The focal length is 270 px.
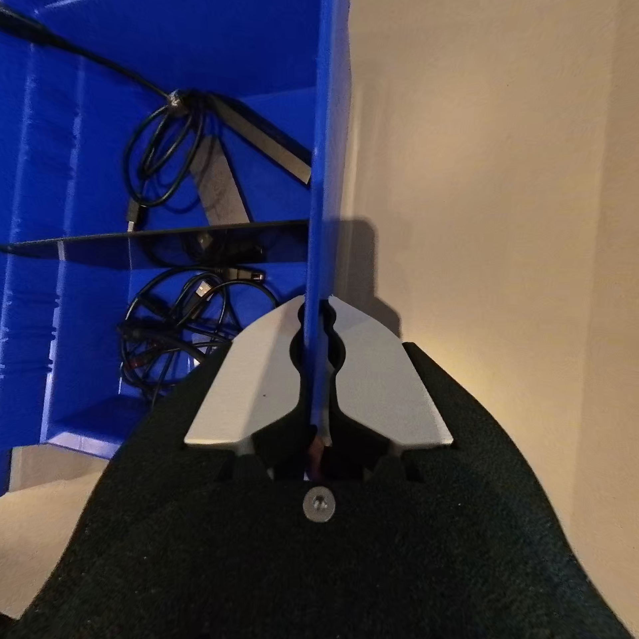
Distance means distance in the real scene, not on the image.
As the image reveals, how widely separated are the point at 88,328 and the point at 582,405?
353 millimetres

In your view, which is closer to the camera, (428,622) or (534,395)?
(428,622)

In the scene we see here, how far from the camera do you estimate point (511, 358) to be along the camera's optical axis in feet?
0.583

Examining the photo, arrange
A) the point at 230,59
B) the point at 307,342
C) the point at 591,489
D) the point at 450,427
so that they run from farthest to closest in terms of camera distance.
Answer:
the point at 230,59 → the point at 591,489 → the point at 307,342 → the point at 450,427

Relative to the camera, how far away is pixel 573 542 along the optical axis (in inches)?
6.56

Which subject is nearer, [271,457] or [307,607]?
[307,607]

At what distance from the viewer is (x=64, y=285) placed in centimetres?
19.5

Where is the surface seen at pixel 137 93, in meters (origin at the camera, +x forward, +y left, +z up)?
(0.223, 0.151, 0.188)

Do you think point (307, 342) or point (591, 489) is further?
point (591, 489)

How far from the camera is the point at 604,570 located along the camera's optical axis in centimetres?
16.3

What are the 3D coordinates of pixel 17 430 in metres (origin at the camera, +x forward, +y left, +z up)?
(0.177, 0.200, -0.073)

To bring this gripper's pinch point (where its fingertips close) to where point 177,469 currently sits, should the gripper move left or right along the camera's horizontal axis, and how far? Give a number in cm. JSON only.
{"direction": "left", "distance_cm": 3.0}

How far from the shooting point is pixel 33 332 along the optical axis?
18.1cm

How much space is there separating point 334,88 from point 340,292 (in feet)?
0.391

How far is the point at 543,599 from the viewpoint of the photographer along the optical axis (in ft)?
0.126

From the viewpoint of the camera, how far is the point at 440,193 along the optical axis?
0.190 meters

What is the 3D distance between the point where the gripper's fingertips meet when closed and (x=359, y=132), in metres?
0.149

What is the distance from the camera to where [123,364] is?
8.85 inches

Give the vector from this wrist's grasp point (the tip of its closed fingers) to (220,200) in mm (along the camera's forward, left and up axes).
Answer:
(72, 79, 85)

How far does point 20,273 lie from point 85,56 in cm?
15.6

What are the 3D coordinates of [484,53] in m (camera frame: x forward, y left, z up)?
(0.188, -0.115, 0.186)

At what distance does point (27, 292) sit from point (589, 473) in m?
0.378

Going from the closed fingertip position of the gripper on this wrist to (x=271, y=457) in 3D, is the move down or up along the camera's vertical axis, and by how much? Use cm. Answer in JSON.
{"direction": "down", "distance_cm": 4.6}

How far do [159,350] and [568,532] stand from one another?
30.8 cm

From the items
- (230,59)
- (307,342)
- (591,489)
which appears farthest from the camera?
(230,59)

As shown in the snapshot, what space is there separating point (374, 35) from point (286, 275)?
0.641ft

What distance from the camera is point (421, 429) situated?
6.5 cm
